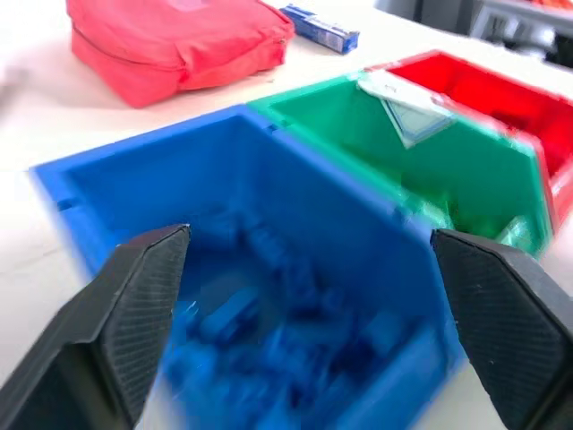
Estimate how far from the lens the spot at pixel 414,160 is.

11.0 in

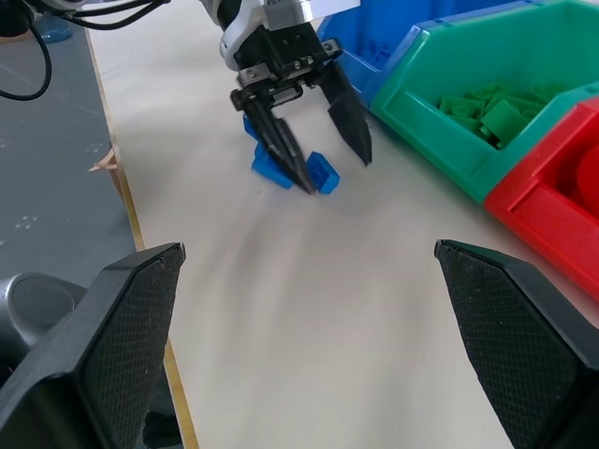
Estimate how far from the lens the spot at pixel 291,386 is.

6.6 in

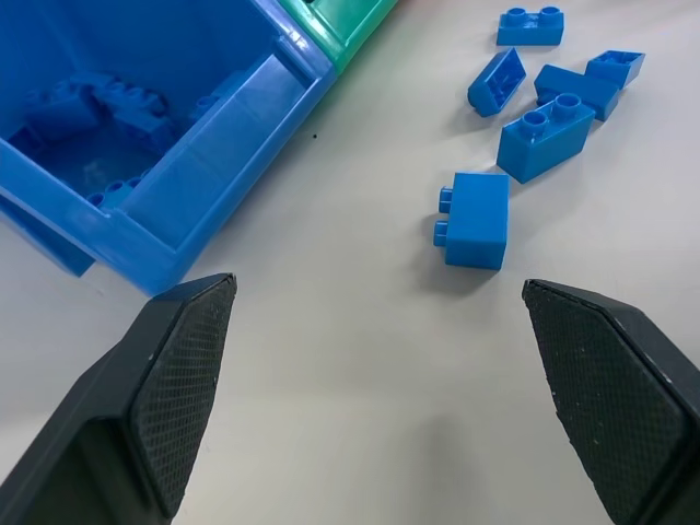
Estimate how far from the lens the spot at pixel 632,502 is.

2.6 in

